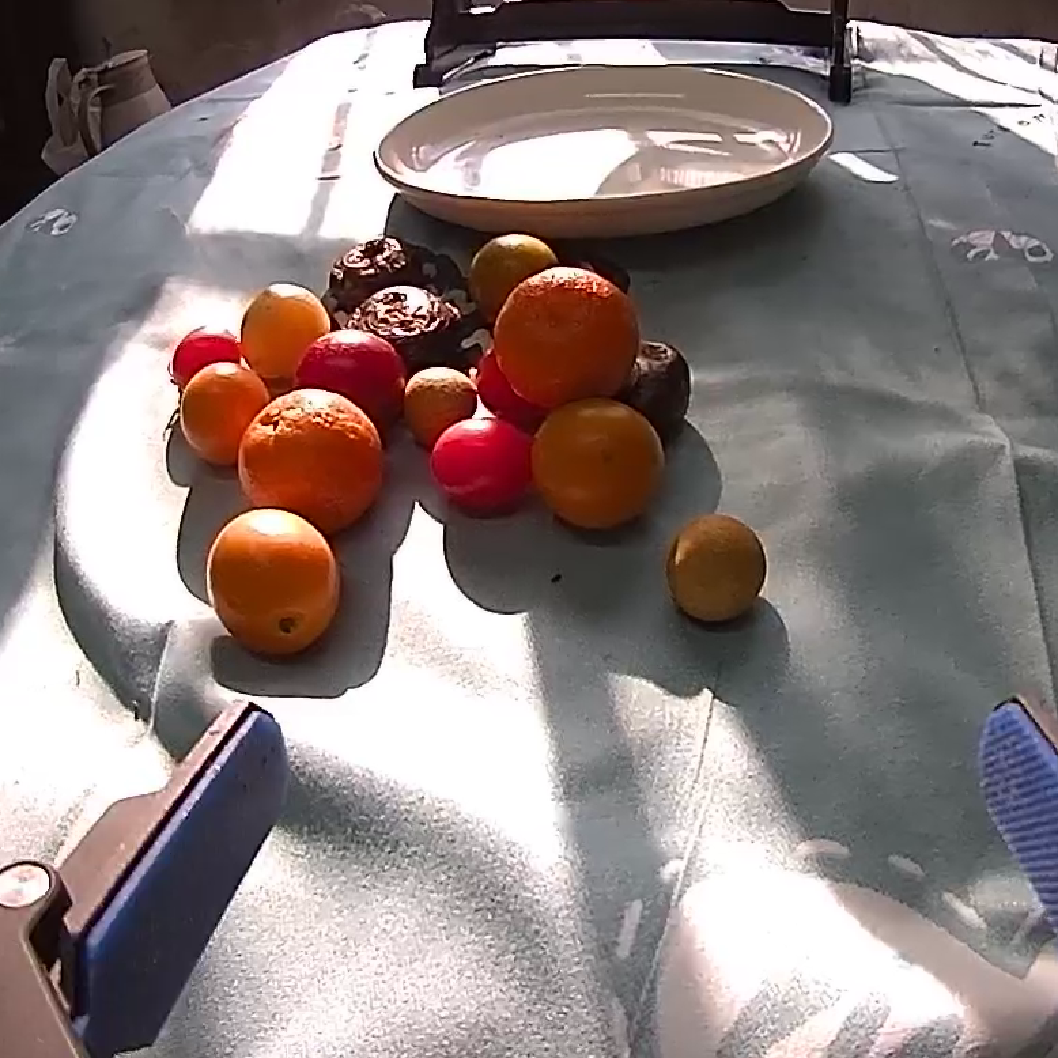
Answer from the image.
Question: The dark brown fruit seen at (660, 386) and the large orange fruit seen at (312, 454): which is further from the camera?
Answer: the dark brown fruit

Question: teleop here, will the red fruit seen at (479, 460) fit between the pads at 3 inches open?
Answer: yep

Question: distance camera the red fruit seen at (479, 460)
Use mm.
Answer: 249 millimeters

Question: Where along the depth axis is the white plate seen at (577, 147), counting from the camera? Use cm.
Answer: 48.8 centimeters

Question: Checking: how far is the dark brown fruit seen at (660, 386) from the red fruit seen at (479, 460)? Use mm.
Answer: 65 millimeters

